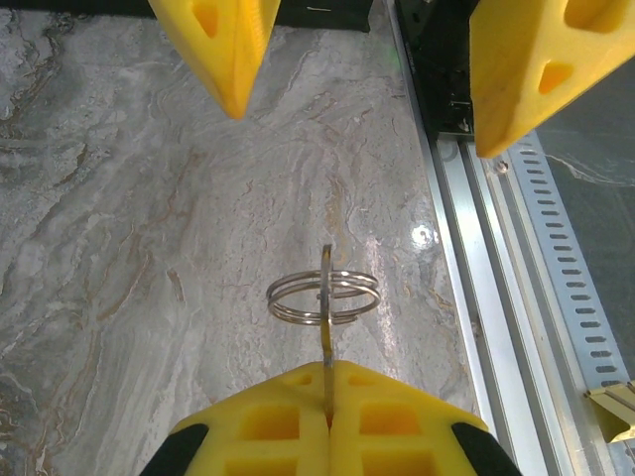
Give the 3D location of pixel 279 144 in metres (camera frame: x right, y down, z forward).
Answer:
(-0.035, -0.078, 0.321)

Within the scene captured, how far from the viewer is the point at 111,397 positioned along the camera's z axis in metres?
0.223

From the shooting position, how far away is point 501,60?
0.285 feet

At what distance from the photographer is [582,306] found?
0.307 meters

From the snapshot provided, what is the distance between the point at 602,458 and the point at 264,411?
0.299 m

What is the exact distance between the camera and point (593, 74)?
0.240 feet

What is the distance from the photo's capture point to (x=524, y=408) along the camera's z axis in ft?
0.868

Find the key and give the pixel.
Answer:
(326, 342)

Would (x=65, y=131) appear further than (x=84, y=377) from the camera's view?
Yes

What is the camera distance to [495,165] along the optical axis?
0.354m

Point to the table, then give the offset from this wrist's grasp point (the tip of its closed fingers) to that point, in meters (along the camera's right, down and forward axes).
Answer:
(150, 249), offset (-0.118, -0.028, 0.171)

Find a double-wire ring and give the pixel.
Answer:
(322, 296)

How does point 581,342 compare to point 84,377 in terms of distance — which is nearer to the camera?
point 84,377

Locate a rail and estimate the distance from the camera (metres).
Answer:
(486, 298), 0.295 metres

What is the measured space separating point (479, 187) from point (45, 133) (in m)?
0.350

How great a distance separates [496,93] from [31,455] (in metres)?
0.271

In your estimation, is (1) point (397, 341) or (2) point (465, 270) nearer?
(1) point (397, 341)

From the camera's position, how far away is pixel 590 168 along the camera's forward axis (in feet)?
1.223

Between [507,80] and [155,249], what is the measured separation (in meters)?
0.242

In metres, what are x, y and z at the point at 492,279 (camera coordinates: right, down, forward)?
(0.133, 0.032, 0.304)

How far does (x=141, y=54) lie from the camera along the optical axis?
1.097 ft
